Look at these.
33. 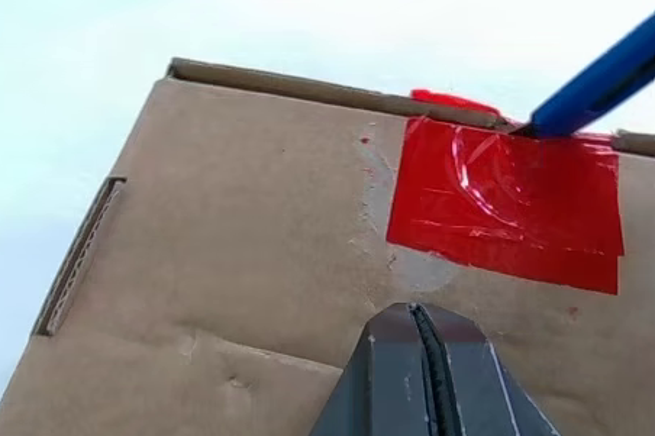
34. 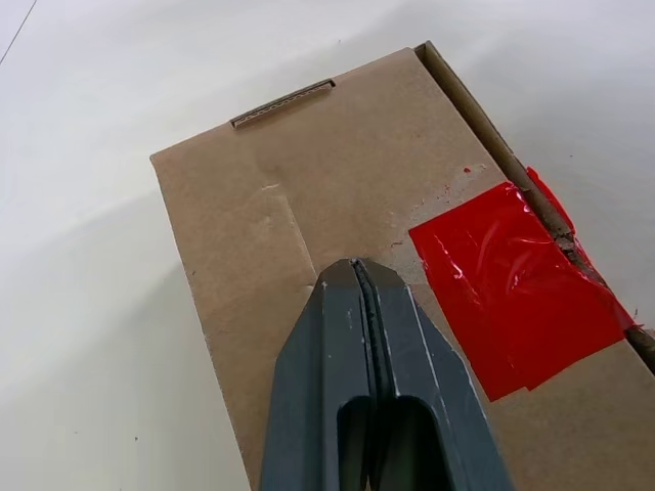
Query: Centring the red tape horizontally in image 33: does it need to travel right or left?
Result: left
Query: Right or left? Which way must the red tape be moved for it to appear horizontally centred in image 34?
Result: left
